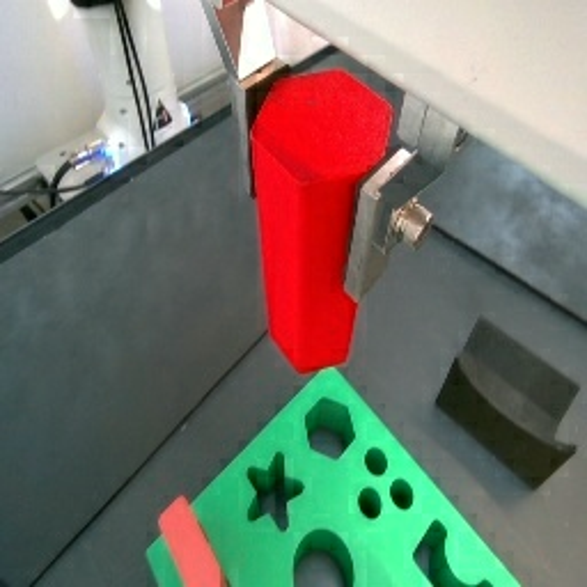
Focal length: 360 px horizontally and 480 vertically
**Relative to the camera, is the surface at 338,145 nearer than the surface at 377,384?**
Yes

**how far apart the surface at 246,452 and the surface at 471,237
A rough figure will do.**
About 44 centimeters.

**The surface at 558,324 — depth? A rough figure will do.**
I'd say 50 centimeters.

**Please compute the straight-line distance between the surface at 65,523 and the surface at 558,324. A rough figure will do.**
Approximately 64 centimeters.

